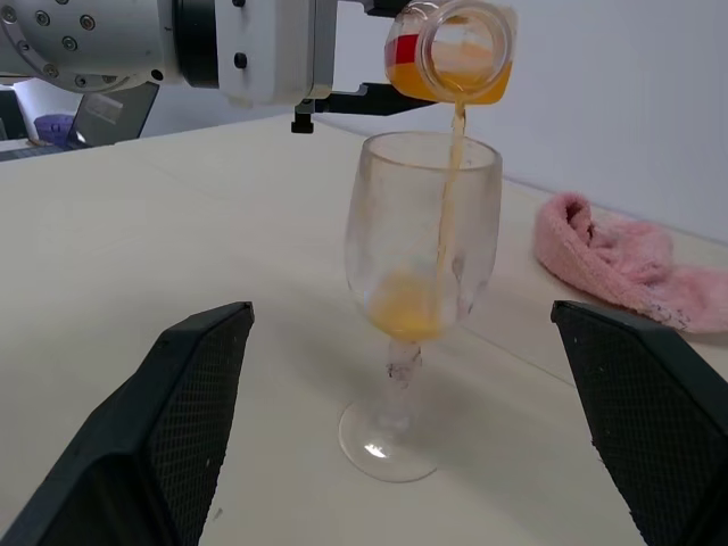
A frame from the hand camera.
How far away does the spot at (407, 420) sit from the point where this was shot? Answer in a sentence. I'd say 11.1in.
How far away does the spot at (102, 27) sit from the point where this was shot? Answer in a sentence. I'd say 7.6in.
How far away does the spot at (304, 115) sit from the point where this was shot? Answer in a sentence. I'd say 9.3in.
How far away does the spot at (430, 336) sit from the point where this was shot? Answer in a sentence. I'd say 8.4in.
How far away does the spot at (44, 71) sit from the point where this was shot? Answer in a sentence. I'd say 7.9in.
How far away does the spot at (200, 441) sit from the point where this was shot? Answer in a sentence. I'd say 2.8in.
